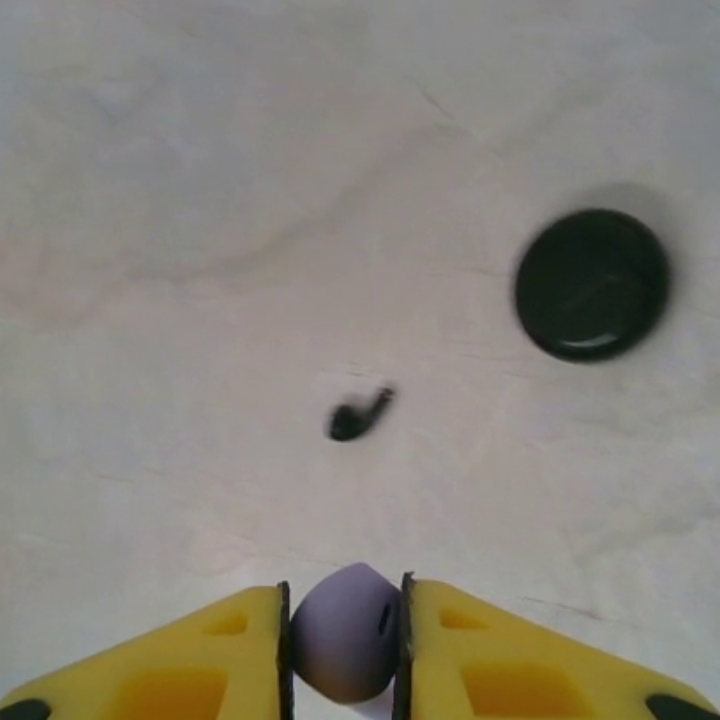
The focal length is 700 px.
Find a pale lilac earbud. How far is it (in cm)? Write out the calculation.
Location: (345, 645)
Endpoints: (345, 567), (345, 703)
Span in pixels = 703 - 567 = 136 px
Actual span ≈ 1.6 cm
Distance from the camera = focal length × actual span / span in pixels = 700 × 1.6 / 136 = 8.2 cm
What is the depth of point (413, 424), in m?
0.27
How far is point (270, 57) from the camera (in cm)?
34.2
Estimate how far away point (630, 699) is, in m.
0.06
